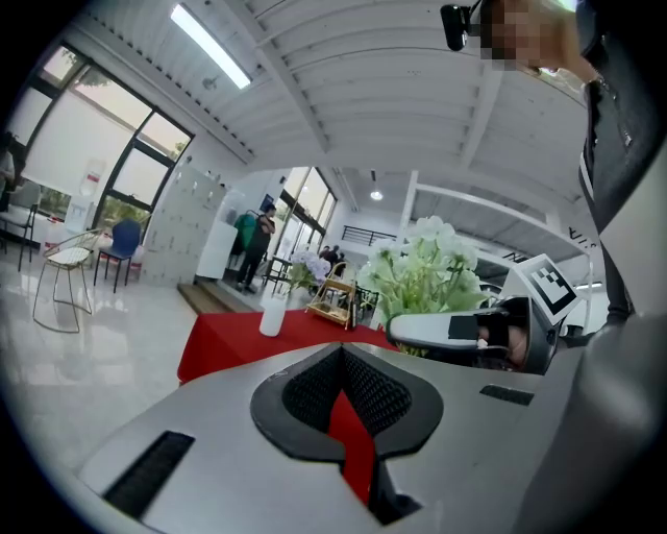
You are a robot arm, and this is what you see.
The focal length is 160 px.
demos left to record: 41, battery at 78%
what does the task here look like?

maybe arranging flowers on a table

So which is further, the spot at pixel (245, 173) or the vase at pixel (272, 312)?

the spot at pixel (245, 173)

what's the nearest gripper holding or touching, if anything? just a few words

nothing that i can see

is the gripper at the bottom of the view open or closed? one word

open

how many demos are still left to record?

there are 41 demos left to record.

